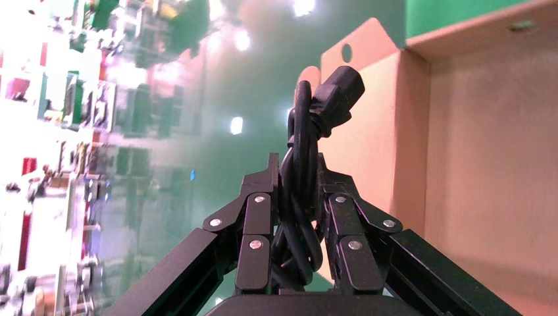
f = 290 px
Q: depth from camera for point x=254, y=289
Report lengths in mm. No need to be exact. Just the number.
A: 80
